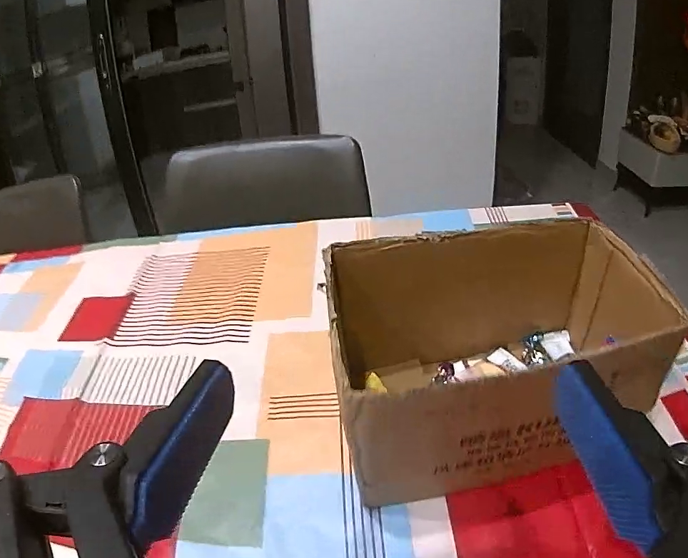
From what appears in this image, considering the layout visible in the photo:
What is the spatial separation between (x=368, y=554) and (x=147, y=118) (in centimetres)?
367.1

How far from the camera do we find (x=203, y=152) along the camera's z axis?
739 mm

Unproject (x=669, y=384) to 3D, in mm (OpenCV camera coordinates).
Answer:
(321, 115, 344)

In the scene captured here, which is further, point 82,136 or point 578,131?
point 578,131

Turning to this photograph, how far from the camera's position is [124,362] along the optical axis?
1.522 ft

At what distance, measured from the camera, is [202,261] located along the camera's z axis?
0.625 metres

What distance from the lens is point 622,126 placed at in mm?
2053

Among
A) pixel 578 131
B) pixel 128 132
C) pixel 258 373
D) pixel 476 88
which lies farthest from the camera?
pixel 578 131

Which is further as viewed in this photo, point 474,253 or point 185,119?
point 185,119

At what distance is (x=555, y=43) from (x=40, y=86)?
10.925 ft

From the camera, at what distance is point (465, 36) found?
1170 mm

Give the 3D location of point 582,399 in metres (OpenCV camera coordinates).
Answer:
(0.060, 0.032, 0.097)

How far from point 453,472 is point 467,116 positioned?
1.291 meters

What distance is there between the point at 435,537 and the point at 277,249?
45.1cm

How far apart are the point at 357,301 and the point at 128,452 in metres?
0.287

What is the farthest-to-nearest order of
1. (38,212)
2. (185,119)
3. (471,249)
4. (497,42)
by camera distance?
1. (185,119)
2. (497,42)
3. (38,212)
4. (471,249)

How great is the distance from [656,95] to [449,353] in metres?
2.494

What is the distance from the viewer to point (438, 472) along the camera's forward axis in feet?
0.899

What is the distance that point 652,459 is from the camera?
0.069 metres

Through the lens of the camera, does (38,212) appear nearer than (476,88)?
Yes

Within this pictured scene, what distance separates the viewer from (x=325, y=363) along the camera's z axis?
1.452ft

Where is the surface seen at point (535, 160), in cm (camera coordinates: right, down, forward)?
(127.4, -78.6, 265.7)

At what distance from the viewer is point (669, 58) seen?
5.684ft
